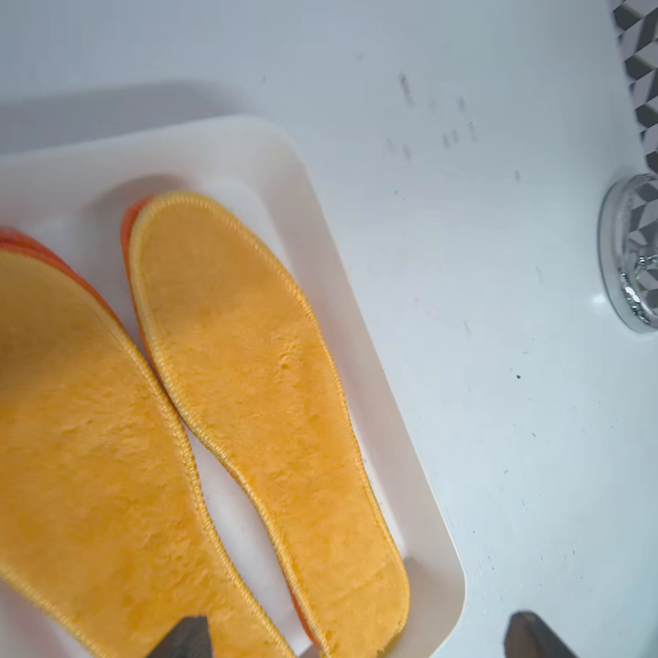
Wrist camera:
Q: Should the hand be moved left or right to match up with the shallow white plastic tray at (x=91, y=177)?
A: left
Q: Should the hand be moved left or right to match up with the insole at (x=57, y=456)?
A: left
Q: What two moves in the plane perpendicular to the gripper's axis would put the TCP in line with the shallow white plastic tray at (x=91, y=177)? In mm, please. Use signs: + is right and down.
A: [-105, -80]
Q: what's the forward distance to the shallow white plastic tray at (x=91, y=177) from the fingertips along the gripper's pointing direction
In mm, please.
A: 139
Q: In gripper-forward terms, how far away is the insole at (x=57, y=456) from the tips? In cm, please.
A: 7.5
